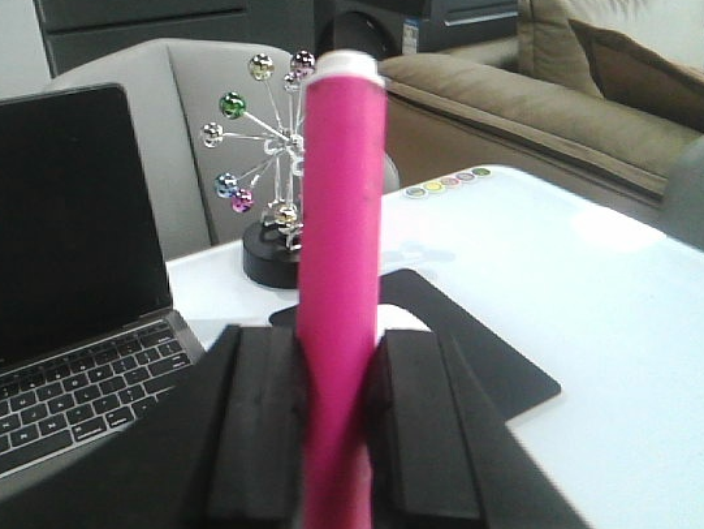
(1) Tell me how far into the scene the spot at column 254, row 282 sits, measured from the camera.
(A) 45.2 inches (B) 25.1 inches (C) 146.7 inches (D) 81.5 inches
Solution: B
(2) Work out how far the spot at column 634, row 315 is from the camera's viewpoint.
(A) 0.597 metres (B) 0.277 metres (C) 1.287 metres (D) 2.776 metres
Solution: A
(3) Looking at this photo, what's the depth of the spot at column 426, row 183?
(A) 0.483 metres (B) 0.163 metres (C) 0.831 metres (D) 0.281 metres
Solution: C
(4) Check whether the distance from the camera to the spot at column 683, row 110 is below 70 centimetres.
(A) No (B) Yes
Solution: A
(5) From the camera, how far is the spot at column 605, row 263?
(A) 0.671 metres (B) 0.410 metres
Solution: A
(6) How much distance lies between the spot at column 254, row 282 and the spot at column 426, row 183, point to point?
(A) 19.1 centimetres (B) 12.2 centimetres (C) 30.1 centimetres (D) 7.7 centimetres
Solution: C
